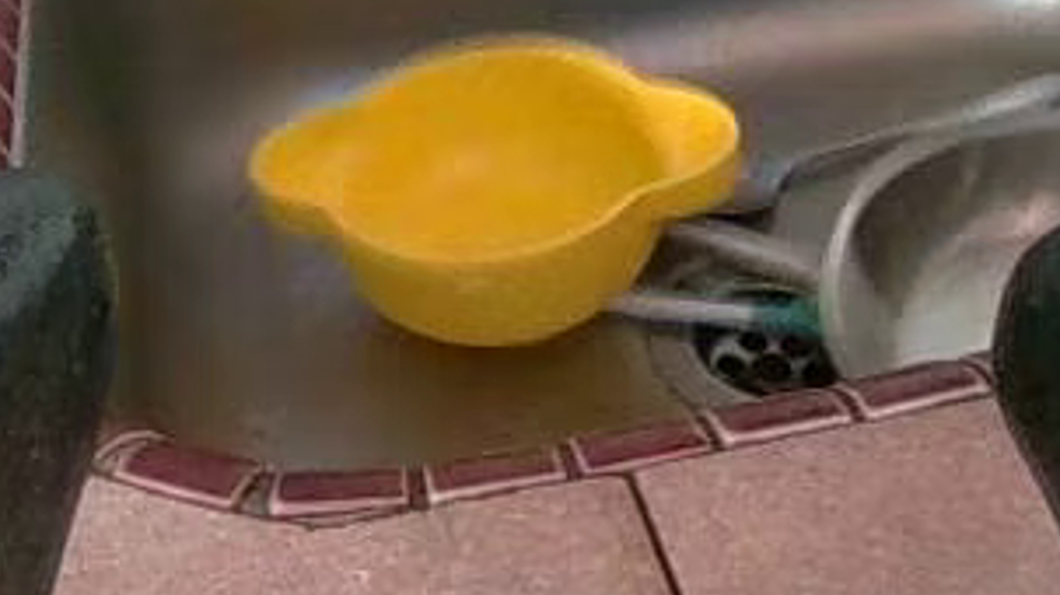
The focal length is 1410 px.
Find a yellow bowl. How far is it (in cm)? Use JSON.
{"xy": [498, 187], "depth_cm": 44.1}
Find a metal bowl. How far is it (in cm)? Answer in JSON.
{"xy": [939, 222], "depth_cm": 45.9}
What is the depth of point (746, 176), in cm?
48.7
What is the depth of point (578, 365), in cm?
42.3
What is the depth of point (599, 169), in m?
0.432
